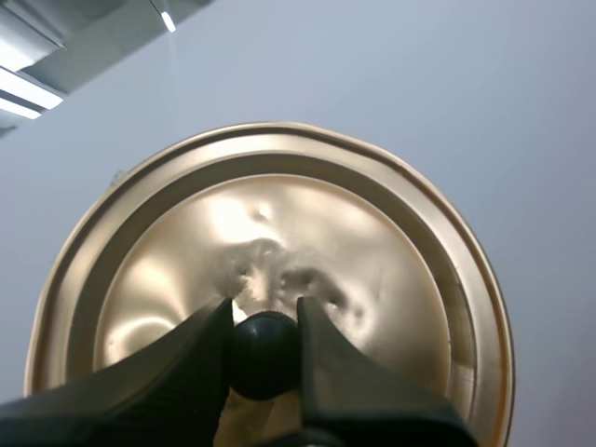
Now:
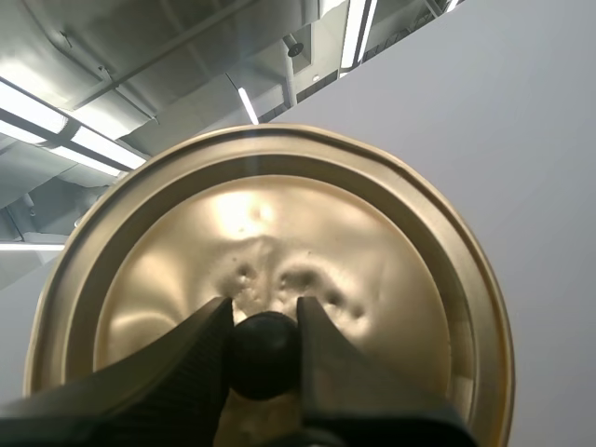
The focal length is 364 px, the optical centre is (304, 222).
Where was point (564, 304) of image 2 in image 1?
[468, 213]
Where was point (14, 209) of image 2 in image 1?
out of view
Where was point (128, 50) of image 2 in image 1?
out of view
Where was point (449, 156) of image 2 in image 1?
[365, 64]
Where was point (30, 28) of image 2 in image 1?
out of view
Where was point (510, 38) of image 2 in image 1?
out of view
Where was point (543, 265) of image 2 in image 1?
[451, 176]
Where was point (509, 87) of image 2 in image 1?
out of view
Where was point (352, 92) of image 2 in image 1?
out of view
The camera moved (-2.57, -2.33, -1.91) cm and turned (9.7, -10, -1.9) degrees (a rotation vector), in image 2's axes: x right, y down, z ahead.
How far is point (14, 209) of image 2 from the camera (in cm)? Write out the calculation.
Same point in image 1: out of view, so can't triangulate
Estimated depth ≈ 190.2 cm
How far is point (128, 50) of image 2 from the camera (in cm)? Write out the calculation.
Same point in image 1: out of view, so can't triangulate
Estimated depth ≈ 121.8 cm
